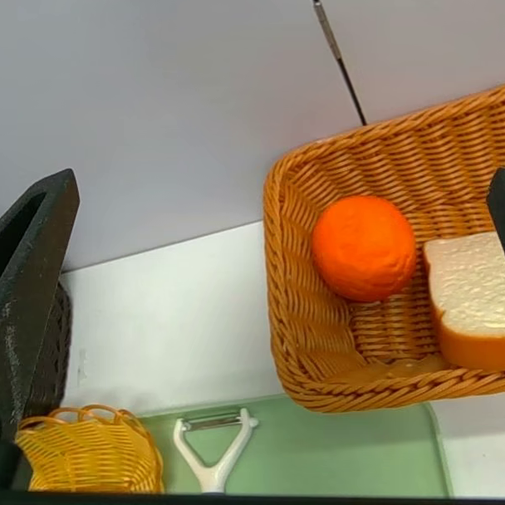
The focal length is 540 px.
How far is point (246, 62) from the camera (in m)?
0.353
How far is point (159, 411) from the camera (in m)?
0.459
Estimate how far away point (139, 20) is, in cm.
32.4
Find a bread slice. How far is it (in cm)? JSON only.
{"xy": [486, 340], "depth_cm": 28.1}
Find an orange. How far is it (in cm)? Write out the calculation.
Position in the image: (365, 252)
Edges: (311, 249), (416, 249)
Apparent size = 416 − 311 = 105 px
True size ≈ 7.2 cm
Distance = focal length × true size ÷ apparent size = 540 × 7.2 ÷ 105 = 37.0 cm
